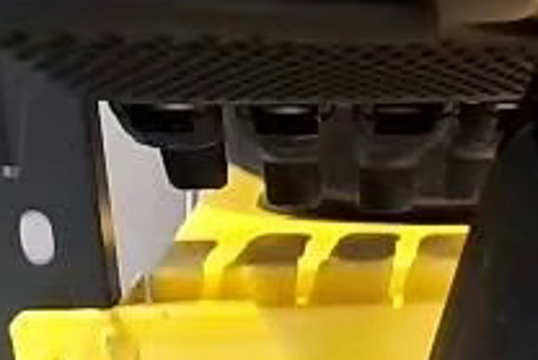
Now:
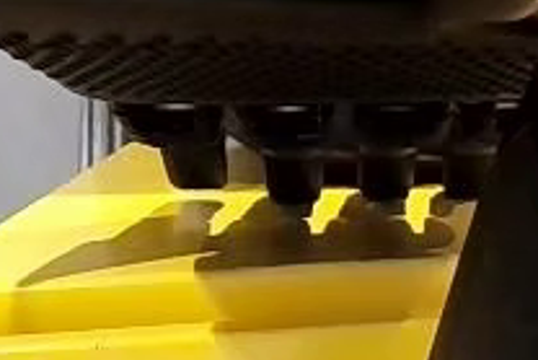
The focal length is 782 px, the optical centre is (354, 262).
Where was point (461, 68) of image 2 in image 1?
on the gripper
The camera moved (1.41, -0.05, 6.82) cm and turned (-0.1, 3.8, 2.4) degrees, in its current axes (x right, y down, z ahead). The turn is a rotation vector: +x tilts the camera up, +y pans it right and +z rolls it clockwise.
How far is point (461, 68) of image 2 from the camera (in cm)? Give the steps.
Same point in image 1: it moves with the camera, so can't triangulate
Depth ≈ 7.9 cm
